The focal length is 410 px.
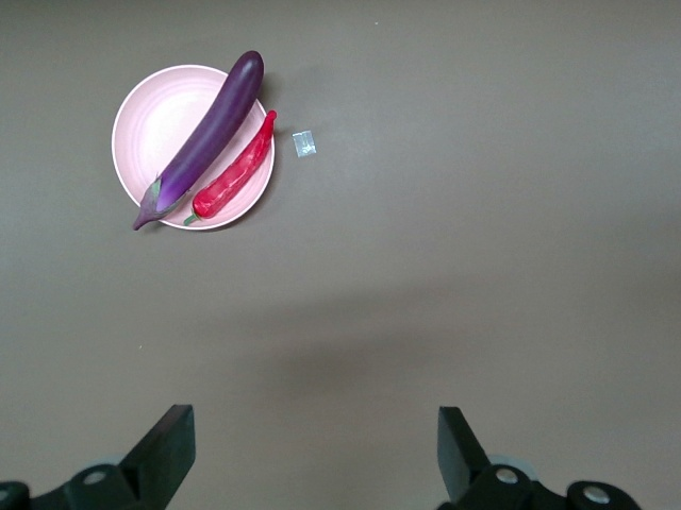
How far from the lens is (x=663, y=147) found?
533 mm

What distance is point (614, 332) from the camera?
0.560m

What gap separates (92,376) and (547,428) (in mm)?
632

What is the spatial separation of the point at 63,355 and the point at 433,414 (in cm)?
51.0

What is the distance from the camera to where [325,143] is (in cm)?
52.8

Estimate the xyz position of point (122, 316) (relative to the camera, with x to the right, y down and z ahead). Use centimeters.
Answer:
(-29.4, 7.5, 54.6)

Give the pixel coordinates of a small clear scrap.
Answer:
[303, 145]

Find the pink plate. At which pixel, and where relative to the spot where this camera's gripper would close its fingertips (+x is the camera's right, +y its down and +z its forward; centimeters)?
[160,118], offset (-21.9, -23.9, 34.8)

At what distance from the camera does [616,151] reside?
0.533 metres

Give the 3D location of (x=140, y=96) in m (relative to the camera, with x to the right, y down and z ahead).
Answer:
(-0.246, -0.199, 0.497)

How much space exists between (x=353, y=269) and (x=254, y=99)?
0.789ft

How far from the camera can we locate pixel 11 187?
0.525 meters

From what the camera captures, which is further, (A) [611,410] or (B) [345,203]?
(A) [611,410]

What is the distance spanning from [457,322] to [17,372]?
59.7 centimetres

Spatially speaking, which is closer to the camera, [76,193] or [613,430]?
[76,193]

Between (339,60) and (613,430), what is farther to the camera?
(613,430)

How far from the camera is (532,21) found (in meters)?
0.514

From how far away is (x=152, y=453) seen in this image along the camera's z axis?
0.118m

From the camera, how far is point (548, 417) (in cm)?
57.2
